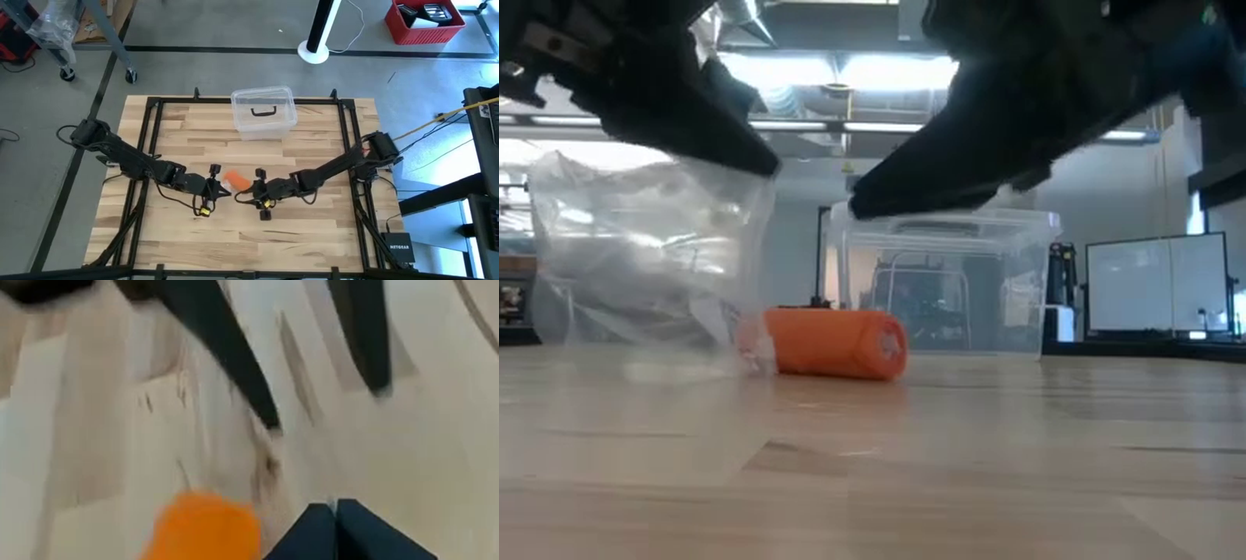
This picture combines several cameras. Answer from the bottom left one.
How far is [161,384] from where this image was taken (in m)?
0.317

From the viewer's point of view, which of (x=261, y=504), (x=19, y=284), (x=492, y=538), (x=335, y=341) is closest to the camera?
(x=19, y=284)

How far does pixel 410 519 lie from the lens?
0.219 meters

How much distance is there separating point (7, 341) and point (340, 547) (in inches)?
14.92

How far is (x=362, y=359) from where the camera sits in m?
0.164

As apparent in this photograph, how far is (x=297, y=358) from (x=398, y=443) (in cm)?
8.8

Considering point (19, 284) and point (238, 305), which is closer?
point (19, 284)

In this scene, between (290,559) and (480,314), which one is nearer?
(290,559)

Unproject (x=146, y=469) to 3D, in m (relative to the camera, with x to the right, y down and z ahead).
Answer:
(-0.058, 0.029, 0.278)

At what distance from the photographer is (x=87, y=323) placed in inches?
14.95

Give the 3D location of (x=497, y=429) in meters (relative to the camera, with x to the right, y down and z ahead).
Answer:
(0.123, 0.005, 0.231)

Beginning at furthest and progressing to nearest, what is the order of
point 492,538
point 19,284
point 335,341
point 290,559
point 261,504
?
1. point 335,341
2. point 261,504
3. point 492,538
4. point 19,284
5. point 290,559

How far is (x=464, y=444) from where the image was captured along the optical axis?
0.232 meters

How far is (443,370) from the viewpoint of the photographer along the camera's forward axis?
10.32 inches

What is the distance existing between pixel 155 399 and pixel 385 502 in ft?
0.519

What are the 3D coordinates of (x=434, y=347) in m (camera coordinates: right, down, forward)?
(0.106, -0.041, 0.273)

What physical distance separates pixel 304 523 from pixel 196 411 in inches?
8.19

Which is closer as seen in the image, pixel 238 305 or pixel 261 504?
pixel 261 504

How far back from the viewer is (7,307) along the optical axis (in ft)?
1.392

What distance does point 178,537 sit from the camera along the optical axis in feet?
0.714

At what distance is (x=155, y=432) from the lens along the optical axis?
293 mm

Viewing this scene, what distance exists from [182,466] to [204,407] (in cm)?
4.2

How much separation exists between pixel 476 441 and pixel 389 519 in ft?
0.193
